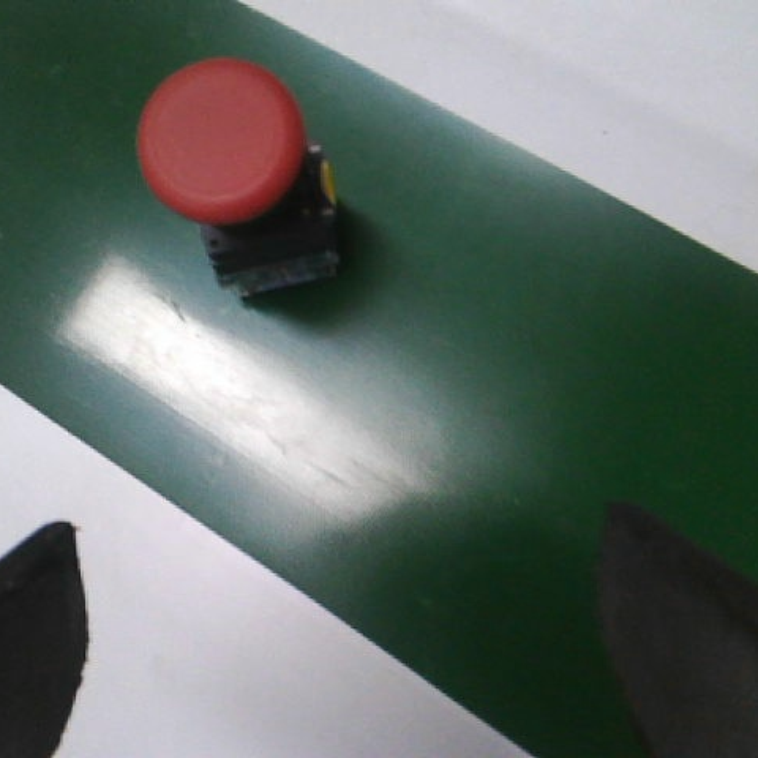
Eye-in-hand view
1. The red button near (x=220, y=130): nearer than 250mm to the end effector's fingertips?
yes
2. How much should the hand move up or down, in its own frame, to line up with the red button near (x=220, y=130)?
58mm up
